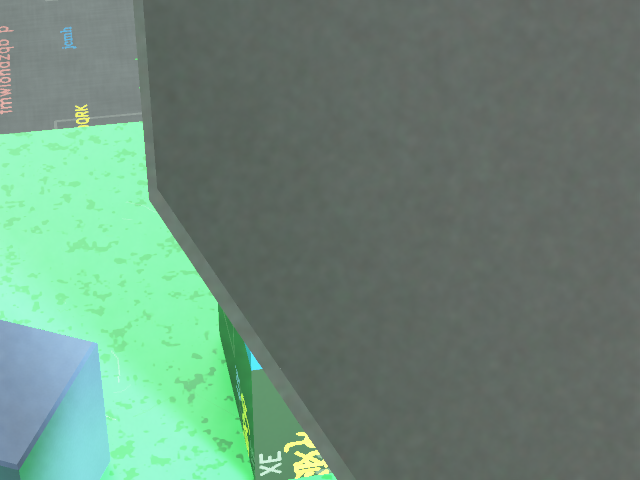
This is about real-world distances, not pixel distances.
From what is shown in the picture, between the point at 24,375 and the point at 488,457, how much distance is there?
23.8 centimetres

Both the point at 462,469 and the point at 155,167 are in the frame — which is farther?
the point at 155,167

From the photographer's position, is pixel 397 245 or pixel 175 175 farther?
pixel 175 175

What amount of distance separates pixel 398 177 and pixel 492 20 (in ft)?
0.20

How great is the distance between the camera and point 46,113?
7.464 ft

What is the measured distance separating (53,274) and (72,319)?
26 millimetres

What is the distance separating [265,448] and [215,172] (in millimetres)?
154

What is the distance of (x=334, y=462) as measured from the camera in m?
0.45

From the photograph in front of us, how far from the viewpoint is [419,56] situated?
332 millimetres

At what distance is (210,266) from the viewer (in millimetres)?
491

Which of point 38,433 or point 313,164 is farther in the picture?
point 38,433

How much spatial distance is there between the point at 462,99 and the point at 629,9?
2.44 inches

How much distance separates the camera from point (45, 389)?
1.829 feet

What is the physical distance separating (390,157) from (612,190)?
0.08 m

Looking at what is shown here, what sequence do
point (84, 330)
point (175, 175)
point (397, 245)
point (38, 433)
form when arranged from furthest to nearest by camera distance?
point (84, 330), point (38, 433), point (175, 175), point (397, 245)

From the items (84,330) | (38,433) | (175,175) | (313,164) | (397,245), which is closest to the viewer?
(397,245)

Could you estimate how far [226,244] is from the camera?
472 millimetres

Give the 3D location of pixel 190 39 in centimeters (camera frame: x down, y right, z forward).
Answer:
(-4.8, -3.1, 44.9)

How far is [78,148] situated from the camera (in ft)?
2.42

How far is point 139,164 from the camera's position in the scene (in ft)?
2.39

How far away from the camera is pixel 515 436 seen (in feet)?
1.13

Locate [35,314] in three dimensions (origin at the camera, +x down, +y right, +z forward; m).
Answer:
(0.027, -0.102, 0.664)

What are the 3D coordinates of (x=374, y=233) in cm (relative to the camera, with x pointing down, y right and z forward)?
(-0.1, 1.1, 37.7)
